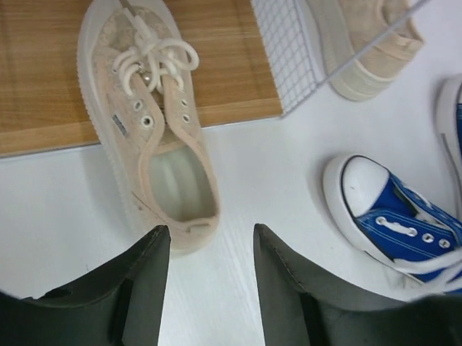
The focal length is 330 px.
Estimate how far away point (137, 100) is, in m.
0.24
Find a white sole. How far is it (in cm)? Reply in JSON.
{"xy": [354, 83], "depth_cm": 38.1}
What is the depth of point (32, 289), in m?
0.28
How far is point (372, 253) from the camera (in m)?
0.36
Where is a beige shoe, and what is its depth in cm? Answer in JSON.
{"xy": [134, 66], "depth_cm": 24.7}
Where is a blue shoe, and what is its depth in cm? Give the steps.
Position in the image: (387, 220)
Edge pixels: (377, 259), (421, 196)
Apparent size = √((421 - 377)² + (259 - 196)²) = 77 px
True size ≈ 8.2 cm
Distance from the camera = focal length · true size / apparent size = 330 · 8.2 / 77 = 35.1 cm
